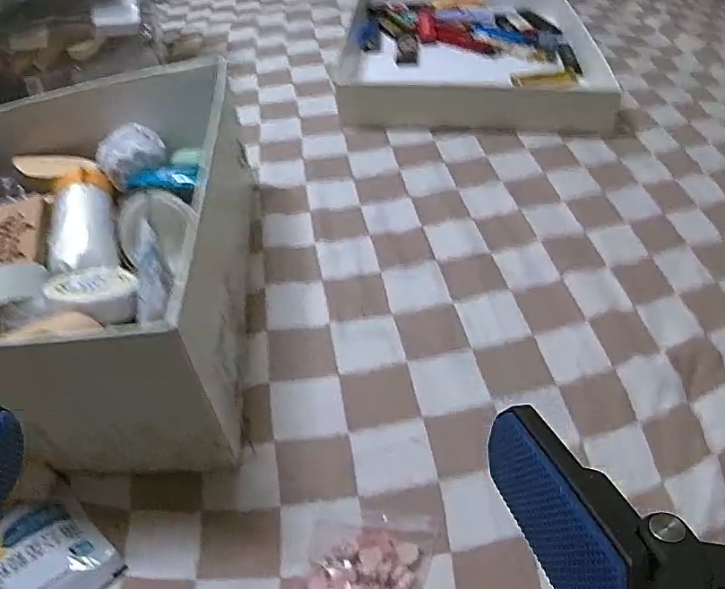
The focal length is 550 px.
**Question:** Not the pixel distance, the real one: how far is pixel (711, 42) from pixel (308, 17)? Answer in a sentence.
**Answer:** Between pixel (711, 42) and pixel (308, 17), the distance is 58.1 centimeters.

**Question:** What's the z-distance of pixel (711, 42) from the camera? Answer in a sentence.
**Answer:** The range from the camera to pixel (711, 42) is 60.0 centimeters.

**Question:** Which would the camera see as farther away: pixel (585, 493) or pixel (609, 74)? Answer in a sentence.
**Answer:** Measured from the camera, the farther of pixel (585, 493) and pixel (609, 74) is pixel (609, 74).

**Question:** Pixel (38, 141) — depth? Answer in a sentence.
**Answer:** The distance from the camera to pixel (38, 141) comes out to 38.4 centimeters.

